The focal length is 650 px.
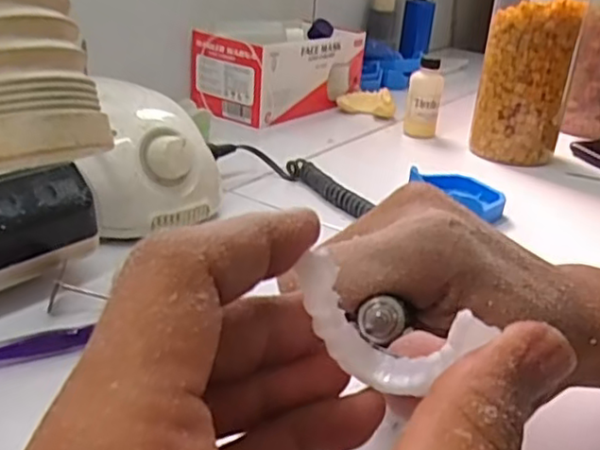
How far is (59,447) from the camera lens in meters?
0.10

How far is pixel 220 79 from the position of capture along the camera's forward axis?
0.70 metres

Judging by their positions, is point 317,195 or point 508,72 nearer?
point 317,195

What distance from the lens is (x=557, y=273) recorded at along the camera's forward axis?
0.25 metres

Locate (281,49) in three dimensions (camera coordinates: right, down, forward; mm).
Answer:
(-20, -183, 680)

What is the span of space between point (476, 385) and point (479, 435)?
0.01 meters

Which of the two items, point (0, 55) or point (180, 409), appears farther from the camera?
point (0, 55)

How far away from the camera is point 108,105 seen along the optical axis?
1.457ft

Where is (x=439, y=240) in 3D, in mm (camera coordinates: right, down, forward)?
(46, 5, 210)

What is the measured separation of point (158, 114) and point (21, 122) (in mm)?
229

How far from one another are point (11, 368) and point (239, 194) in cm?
25.0

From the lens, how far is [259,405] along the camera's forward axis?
0.17m

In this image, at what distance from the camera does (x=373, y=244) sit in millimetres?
212

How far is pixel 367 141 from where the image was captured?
0.69m

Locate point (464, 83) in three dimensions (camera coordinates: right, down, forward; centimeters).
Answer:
(28.1, -24.1, 109.9)

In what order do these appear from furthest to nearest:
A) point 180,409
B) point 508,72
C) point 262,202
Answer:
point 508,72, point 262,202, point 180,409

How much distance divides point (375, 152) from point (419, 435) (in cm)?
57.5

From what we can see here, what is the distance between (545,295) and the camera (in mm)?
228

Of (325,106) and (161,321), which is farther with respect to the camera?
(325,106)

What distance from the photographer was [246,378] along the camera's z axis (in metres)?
0.17

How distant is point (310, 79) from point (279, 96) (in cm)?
5.5

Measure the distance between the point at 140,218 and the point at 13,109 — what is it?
18.4 cm

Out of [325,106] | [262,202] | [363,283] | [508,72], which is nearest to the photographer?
[363,283]
